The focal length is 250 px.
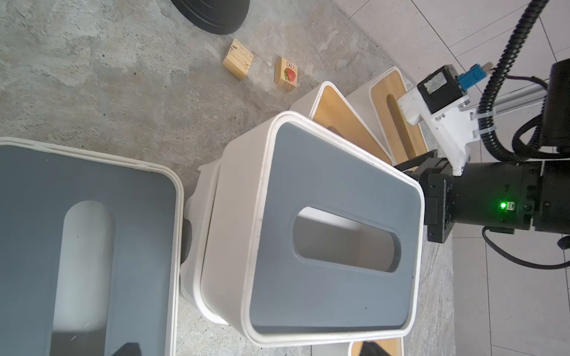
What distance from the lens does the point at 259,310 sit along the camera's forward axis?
0.123 m

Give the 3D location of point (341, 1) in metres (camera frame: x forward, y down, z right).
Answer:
(0.514, -0.297, 0.097)

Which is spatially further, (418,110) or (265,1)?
(265,1)

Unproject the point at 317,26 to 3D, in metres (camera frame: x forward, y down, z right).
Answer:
(0.441, -0.224, 0.047)

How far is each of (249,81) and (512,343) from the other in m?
0.759

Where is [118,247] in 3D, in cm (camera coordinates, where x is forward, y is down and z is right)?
(15.9, 4.5, -11.7)

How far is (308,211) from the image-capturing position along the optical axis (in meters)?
0.161

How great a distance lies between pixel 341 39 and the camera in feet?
1.580

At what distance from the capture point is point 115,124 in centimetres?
21.8

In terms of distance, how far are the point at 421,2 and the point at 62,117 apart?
0.583 m

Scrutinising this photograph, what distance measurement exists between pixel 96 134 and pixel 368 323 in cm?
26.2

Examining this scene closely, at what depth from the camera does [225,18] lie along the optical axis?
1.011 ft

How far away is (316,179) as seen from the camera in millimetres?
161

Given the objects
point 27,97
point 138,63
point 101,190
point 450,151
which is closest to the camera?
point 101,190

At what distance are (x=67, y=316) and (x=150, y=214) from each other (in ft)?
0.340

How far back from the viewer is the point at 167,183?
0.187 m

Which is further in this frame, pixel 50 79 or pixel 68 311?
pixel 50 79

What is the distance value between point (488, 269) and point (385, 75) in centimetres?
53.5

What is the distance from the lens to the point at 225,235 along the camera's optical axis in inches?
5.63

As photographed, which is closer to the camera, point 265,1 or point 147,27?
point 147,27

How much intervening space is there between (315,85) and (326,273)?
1.045ft

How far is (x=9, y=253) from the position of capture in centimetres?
12.2

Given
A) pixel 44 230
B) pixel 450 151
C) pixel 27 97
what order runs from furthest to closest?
1. pixel 450 151
2. pixel 27 97
3. pixel 44 230
